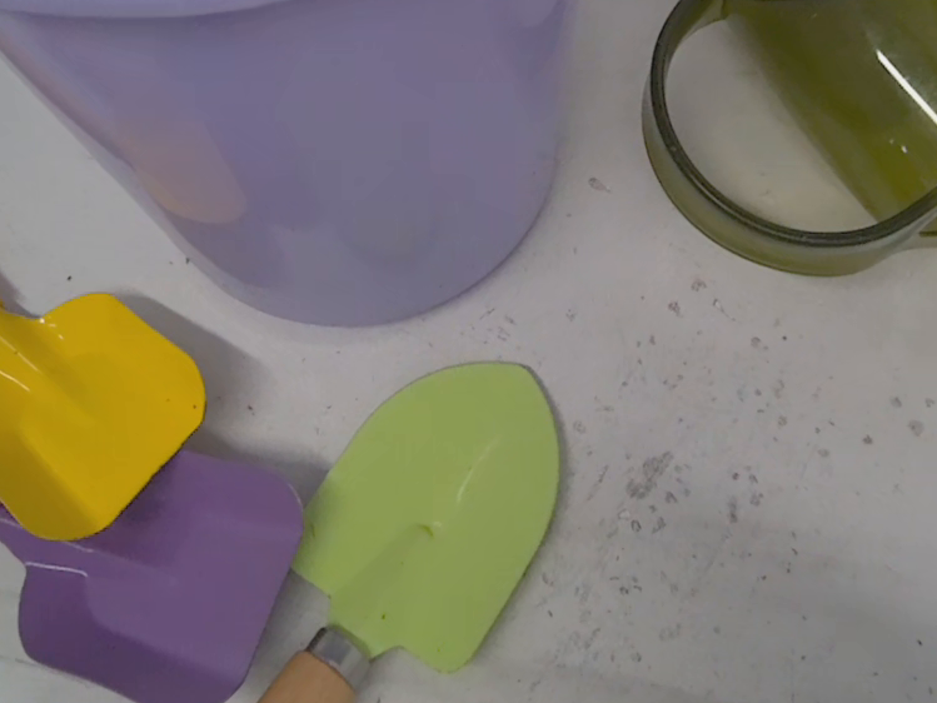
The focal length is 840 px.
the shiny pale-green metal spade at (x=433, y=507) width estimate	7.3 cm.
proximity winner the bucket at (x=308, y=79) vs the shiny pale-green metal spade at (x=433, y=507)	The bucket.
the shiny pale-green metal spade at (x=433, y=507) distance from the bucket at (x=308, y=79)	15.0 cm.
